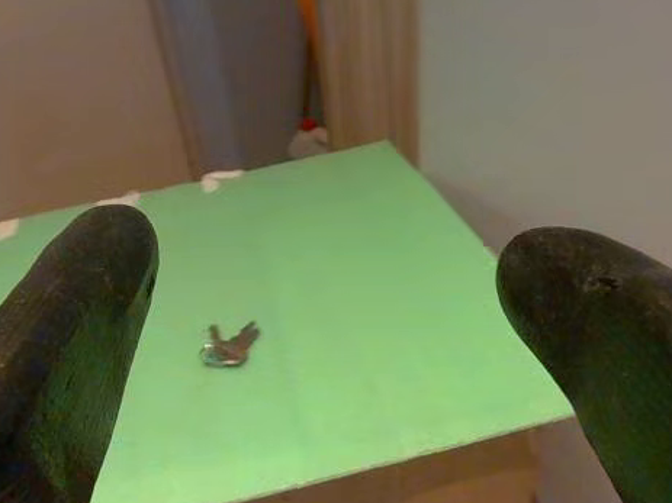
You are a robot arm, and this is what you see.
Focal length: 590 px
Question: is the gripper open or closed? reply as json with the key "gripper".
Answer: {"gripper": "open"}

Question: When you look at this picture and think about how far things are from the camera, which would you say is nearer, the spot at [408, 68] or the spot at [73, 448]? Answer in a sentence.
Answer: I'd say the spot at [73, 448].

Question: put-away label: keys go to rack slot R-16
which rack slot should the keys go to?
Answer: the keys should go to rack slot R-16.

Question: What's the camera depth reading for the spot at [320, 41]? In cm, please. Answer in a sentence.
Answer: The camera is 98.3 cm from the spot at [320, 41].

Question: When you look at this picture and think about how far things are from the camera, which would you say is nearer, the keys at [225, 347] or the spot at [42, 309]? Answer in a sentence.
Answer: The spot at [42, 309] is closest.

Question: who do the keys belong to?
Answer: i can't tell from the photo who owns the keys.

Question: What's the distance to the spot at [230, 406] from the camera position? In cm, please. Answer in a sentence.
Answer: Its depth is about 38.3 cm.

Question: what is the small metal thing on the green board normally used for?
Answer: it's normally used for opening and closing locks.

